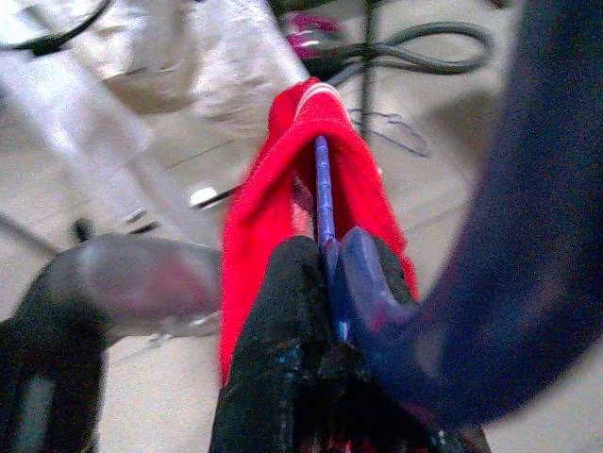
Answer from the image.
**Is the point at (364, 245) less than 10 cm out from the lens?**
Yes.

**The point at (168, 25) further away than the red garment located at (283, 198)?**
Yes.

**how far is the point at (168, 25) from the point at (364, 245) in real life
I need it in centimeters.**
59.9

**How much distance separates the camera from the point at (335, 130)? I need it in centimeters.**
12.8

